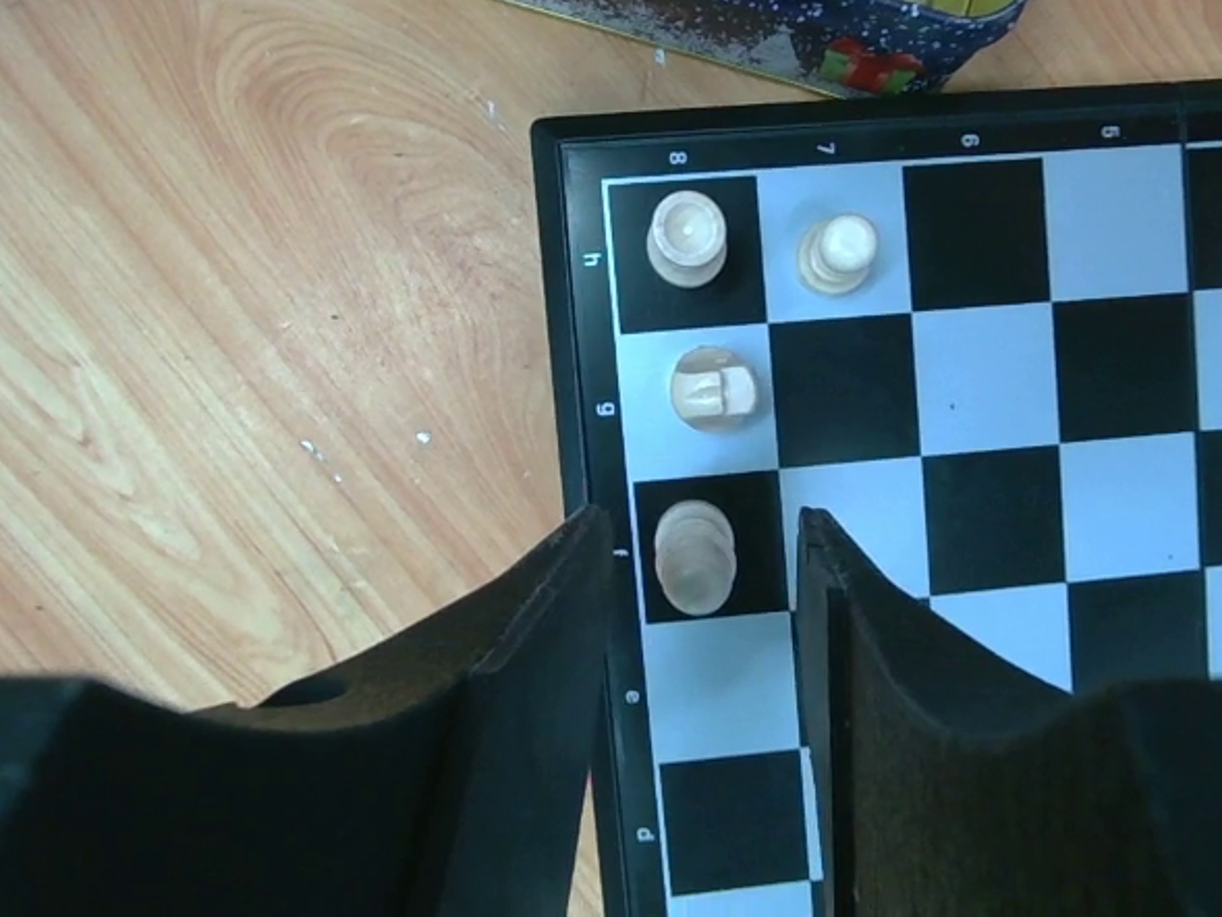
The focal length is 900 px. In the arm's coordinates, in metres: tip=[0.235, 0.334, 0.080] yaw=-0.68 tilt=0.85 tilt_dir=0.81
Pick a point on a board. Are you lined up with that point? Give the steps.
Board: pixel (1113, 366)
Spot straight below the gripper: (694, 503)
Error right in the image ≈ 0.093 m
Error up in the image ≈ 0.029 m
Image right, in the arm's axes = (cos(yaw), sin(yaw)) = (cos(-0.68), sin(-0.68)) = (0.778, -0.629)
Image up, in the arm's axes = (-sin(yaw), cos(yaw)) = (0.629, 0.778)
Move = error right · image right + error up · image up = 0.093 · (0.778, -0.629) + 0.029 · (0.629, 0.778) = (0.091, -0.036) m
New position = tip + move = (0.235, 0.334) + (0.091, -0.036) = (0.326, 0.298) m
Length of the move = √(0.091² + (-0.036)²) = 0.098 m
Lined up (within 0.02 m)? 0.098 ≥ 0.02, so no
